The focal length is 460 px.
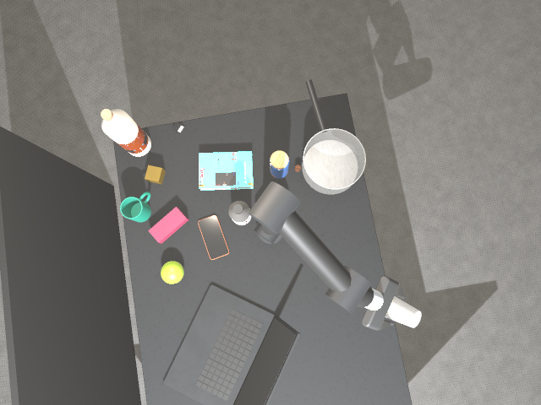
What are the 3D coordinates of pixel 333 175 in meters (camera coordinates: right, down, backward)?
(0.215, -0.094, -1.565)

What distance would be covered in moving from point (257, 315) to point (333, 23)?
5.718 feet

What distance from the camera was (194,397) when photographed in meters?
1.456

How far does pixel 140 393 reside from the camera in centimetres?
224.1

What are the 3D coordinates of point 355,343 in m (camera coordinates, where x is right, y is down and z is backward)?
(0.275, 0.459, -1.487)

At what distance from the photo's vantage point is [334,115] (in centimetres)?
160.1

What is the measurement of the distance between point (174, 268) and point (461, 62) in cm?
193.9

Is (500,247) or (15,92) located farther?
(15,92)

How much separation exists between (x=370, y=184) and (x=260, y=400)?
1.380 metres

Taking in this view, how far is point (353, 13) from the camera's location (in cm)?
252.3

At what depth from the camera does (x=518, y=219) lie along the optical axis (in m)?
2.347

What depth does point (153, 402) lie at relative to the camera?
146.7cm

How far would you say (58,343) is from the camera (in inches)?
60.29

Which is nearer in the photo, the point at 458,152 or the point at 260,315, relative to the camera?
the point at 260,315

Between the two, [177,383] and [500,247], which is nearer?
[177,383]

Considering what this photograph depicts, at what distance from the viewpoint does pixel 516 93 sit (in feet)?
8.026

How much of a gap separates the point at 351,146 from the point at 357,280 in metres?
0.652
